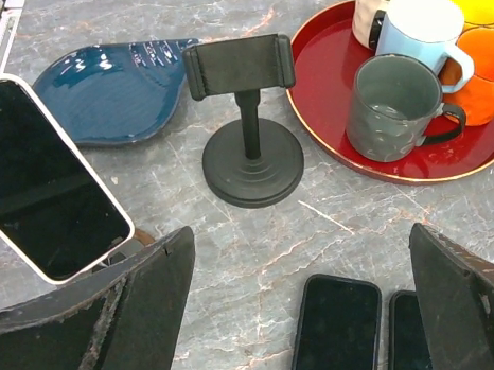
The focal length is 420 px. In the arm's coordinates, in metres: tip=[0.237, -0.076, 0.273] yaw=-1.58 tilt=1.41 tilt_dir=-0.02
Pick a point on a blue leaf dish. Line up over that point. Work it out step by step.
Blue leaf dish: pixel (111, 93)
Where the gripper would land: (284, 353)
Offset right in the image ≈ -0.211 m
Offset up in the image ≈ 0.278 m
Image right, in the arm's axes = (cos(yaw), sin(yaw)) = (cos(-1.58), sin(-1.58)) = (-0.009, -1.000)
Image up, in the arm's axes = (-sin(yaw), cos(yaw)) = (1.000, -0.009)
Move = offset right * image right + offset up * image up = -0.211 * (-0.009, -1.000) + 0.278 * (1.000, -0.009) = (0.280, 0.208) m
Target = tip + move = (0.237, -0.076) + (0.280, 0.208) = (0.517, 0.132) m
Distance to move = sqrt(0.280^2 + 0.208^2) = 0.349 m
Lined up to begin with (within 0.02 m)? 0.349 >= 0.02, so no
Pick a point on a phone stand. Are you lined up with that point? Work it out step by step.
Phone stand: pixel (252, 157)
Where the gripper would land: (284, 353)
Offset right in the image ≈ -0.040 m
Offset up in the image ≈ 0.192 m
Image right, in the arm's axes = (cos(yaw), sin(yaw)) = (cos(-1.58), sin(-1.58)) = (-0.009, -1.000)
Image up, in the arm's axes = (-sin(yaw), cos(yaw)) = (1.000, -0.009)
Move = offset right * image right + offset up * image up = -0.040 * (-0.009, -1.000) + 0.192 * (1.000, -0.009) = (0.192, 0.038) m
Target = tip + move = (0.237, -0.076) + (0.192, 0.038) = (0.429, -0.038) m
Distance to move = sqrt(0.192^2 + 0.038^2) = 0.196 m
Lined up (within 0.02 m)? 0.196 >= 0.02, so no
